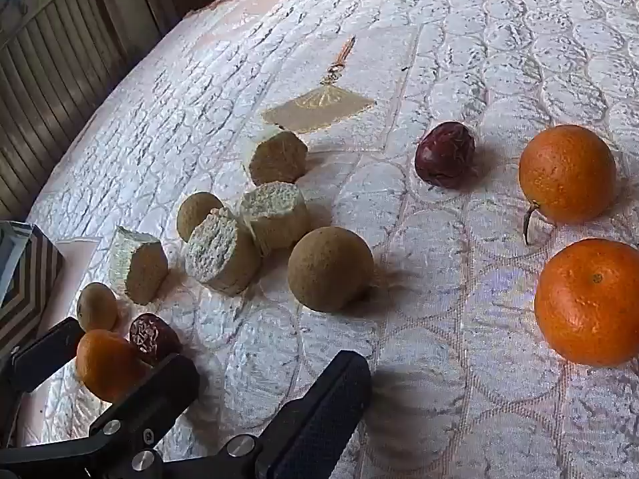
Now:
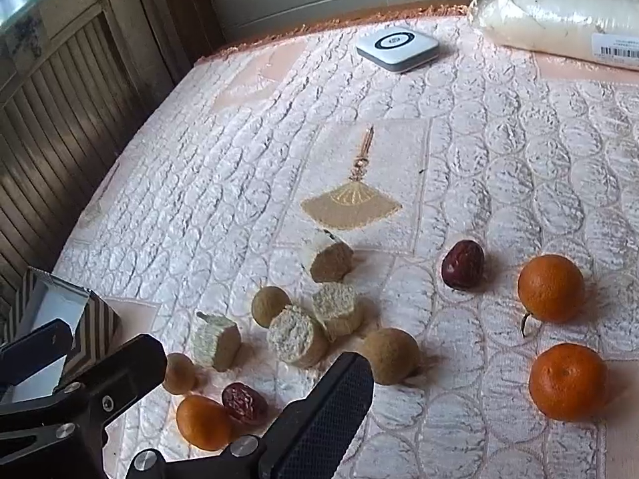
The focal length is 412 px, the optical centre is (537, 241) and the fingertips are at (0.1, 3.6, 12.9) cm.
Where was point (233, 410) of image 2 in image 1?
[137, 348]
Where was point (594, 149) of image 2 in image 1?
[615, 46]
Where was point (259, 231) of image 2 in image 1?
[212, 146]
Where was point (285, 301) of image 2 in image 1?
[213, 206]
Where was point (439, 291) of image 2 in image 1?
[411, 190]
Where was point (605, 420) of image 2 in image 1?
out of view
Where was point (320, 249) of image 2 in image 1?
[263, 140]
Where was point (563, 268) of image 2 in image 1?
[584, 138]
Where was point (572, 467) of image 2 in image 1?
[603, 441]
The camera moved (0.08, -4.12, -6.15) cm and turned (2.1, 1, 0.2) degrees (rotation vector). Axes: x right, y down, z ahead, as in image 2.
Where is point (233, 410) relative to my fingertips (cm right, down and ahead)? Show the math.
In image 1: (137, 348)
Lens distortion: too large to triangulate
Estimated depth ≈ 15.3 cm
Right of the camera ≈ -15.4 cm
Down from the camera ≈ 8.6 cm
From the fingertips = (right, down, depth) - fingertips = (-15.4, 8.6, 15.3) - (0.1, 3.6, 12.9) = (-15.5, 5.0, 2.4) cm
Is that point where the fingertips would close? no
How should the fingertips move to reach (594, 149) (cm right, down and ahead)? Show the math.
In image 1: (615, 46)
Lens distortion: too large to triangulate
Estimated depth ≈ 28.6 cm
Right of the camera ≈ 4.1 cm
Down from the camera ≈ -6.5 cm
From the fingertips = (right, down, depth) - fingertips = (4.1, -6.5, 28.6) - (0.1, 3.6, 12.9) = (4.0, -10.1, 15.7) cm
Is that point where the fingertips would close? no
